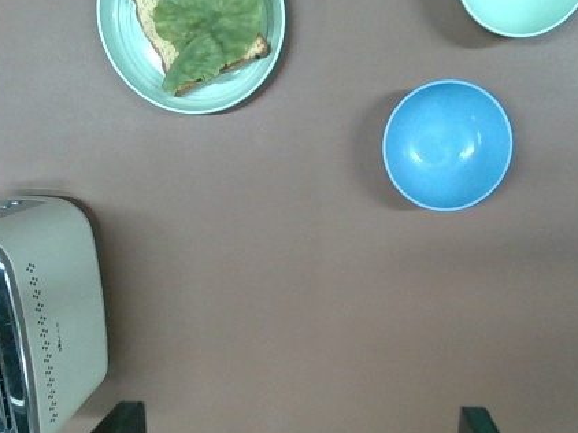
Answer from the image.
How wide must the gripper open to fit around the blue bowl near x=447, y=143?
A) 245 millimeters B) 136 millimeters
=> B) 136 millimeters
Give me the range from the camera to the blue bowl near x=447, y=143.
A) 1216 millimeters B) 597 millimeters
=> B) 597 millimeters
